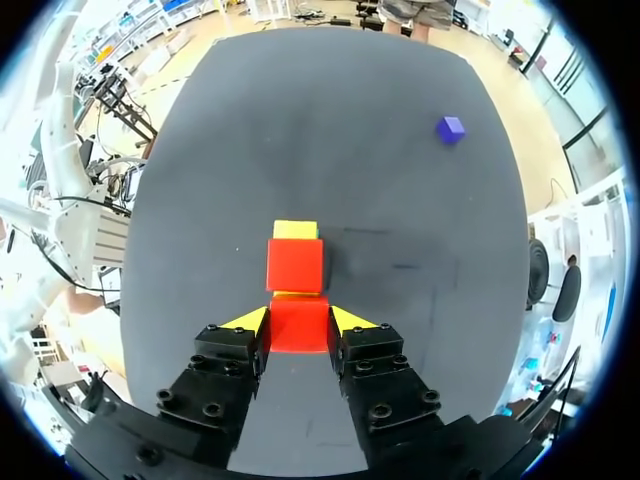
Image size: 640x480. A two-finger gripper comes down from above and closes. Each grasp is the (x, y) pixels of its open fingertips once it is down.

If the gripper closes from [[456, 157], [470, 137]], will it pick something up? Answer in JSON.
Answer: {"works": false, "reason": "slips"}

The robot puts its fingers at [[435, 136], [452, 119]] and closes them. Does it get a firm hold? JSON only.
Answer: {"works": true}

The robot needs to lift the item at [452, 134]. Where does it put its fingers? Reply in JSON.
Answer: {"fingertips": [[431, 134], [469, 140]]}

